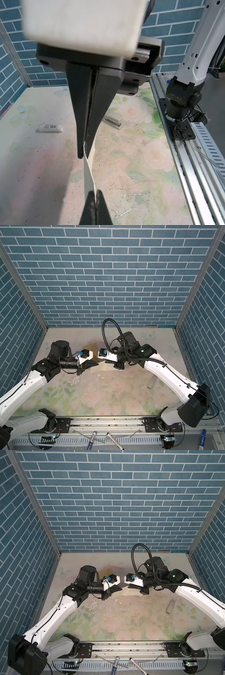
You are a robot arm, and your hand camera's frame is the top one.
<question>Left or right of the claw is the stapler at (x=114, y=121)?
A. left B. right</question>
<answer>B</answer>
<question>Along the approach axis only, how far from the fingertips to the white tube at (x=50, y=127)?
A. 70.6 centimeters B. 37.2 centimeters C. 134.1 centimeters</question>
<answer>B</answer>
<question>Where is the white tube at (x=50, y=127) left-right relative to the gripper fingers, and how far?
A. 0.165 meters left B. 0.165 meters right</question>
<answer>A</answer>
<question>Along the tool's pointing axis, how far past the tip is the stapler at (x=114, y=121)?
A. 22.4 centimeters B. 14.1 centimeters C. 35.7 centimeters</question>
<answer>C</answer>
